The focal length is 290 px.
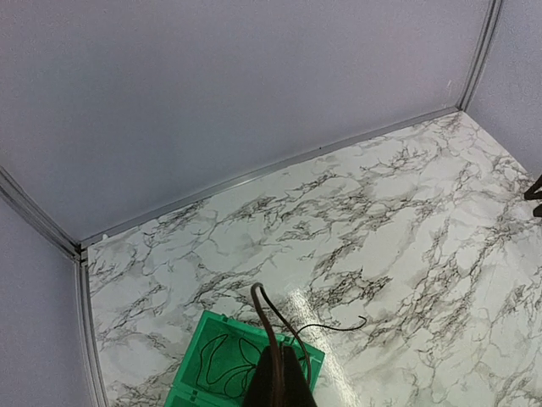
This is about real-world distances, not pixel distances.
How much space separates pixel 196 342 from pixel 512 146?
3.097 ft

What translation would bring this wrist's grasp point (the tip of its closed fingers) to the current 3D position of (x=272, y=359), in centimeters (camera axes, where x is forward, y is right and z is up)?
(-1.3, -0.2, 0.7)

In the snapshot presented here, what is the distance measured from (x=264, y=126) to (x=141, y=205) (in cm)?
31.3

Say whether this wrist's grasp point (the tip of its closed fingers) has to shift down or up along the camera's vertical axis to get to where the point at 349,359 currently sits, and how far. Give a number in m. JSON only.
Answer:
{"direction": "down", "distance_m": 0.179}

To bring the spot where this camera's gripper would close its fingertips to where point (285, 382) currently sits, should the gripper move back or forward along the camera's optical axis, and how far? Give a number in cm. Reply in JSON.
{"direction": "back", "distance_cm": 2.5}

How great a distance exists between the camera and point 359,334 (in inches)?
16.28

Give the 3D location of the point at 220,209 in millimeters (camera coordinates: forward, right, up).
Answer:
(578, -114, -1)

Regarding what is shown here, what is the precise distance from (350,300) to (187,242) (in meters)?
0.321

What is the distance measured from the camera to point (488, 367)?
342 millimetres

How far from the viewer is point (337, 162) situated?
630mm

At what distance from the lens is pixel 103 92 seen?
371 mm

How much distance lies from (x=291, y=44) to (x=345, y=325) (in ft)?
1.574

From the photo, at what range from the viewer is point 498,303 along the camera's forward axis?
40.3 centimetres

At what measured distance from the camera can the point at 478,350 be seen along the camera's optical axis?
36.4 centimetres

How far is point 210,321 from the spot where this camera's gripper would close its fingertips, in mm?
320

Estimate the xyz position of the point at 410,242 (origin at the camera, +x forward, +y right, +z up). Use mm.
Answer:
(499, 254, -62)

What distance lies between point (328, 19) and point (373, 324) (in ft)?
1.724

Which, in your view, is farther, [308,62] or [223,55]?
[308,62]

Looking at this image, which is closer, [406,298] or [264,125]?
[406,298]

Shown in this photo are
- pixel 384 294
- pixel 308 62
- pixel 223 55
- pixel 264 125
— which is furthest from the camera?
pixel 264 125

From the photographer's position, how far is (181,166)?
549 millimetres

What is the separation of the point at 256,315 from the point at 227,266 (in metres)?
0.105

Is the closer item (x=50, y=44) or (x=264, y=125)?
(x=50, y=44)

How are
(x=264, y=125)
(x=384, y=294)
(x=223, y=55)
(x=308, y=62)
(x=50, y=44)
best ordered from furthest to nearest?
(x=264, y=125) → (x=308, y=62) → (x=384, y=294) → (x=223, y=55) → (x=50, y=44)

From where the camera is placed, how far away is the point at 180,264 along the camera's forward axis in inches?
20.09

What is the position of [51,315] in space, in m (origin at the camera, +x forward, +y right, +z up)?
(0.404, -0.430, -0.202)

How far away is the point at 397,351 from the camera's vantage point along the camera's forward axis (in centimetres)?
38.9
